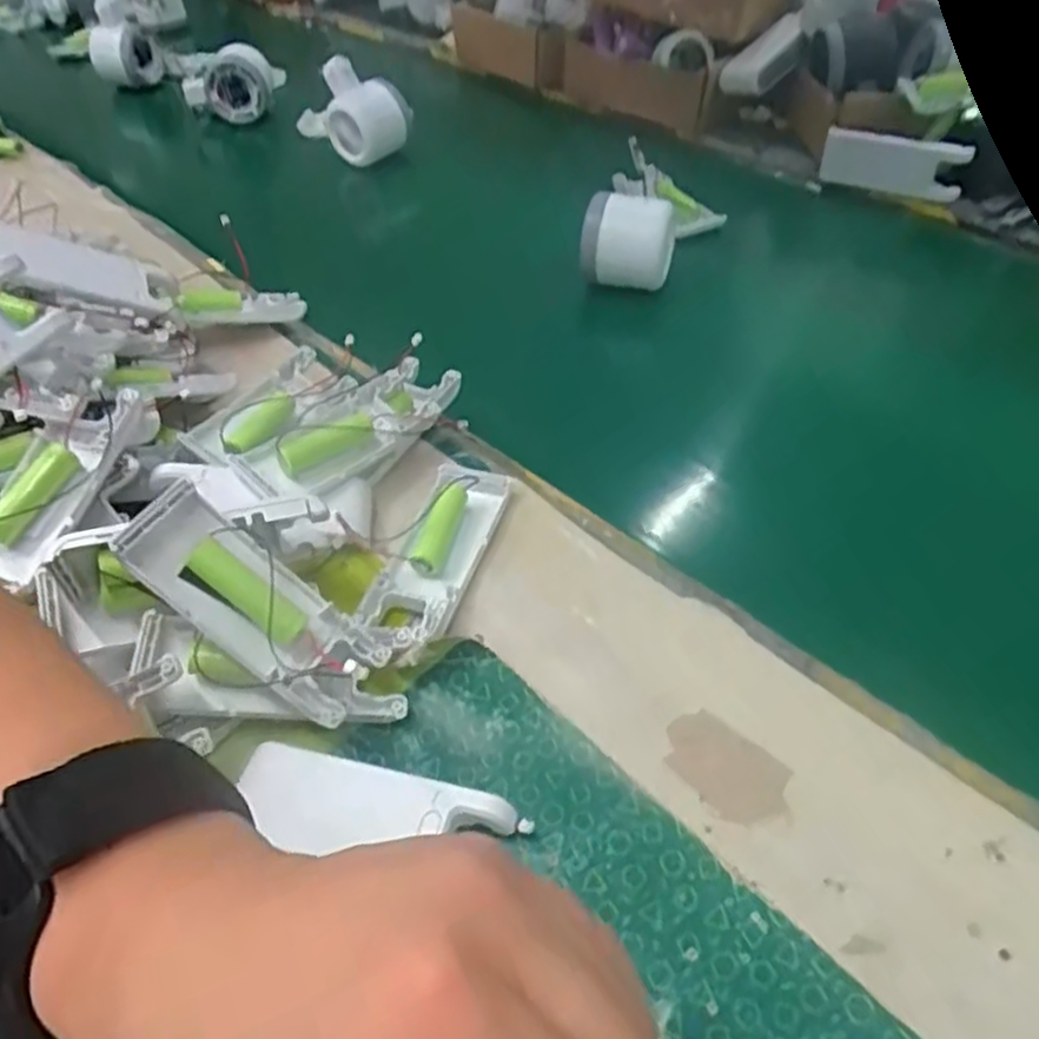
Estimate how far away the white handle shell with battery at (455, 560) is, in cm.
36.6
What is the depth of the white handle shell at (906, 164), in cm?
59.8
